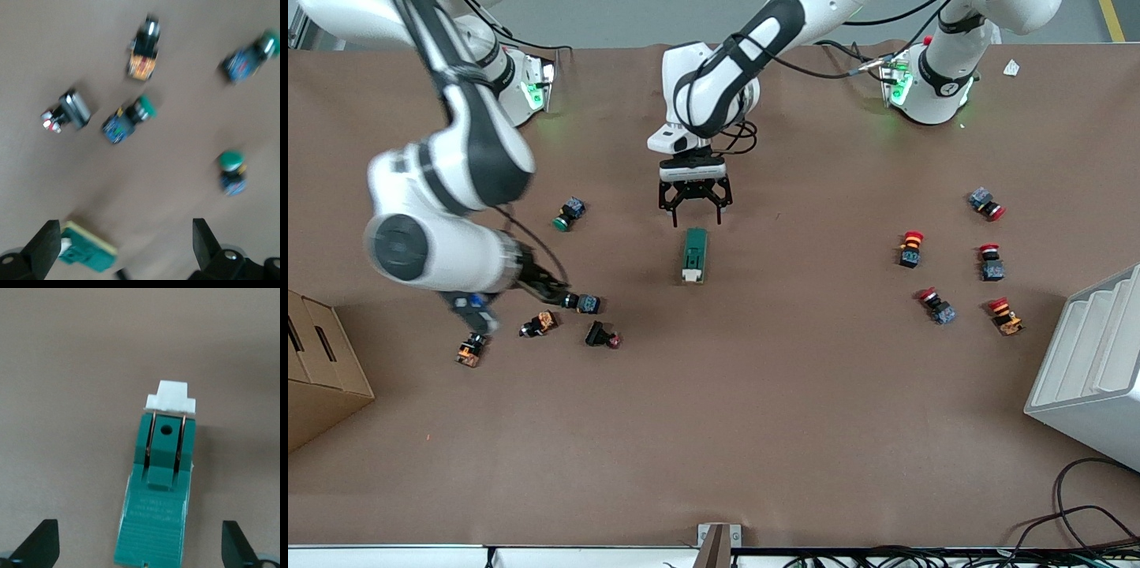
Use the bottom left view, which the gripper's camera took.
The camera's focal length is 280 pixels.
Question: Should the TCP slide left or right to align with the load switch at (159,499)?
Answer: right

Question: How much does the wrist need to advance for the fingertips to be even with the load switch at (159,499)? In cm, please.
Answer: about 3 centimetres

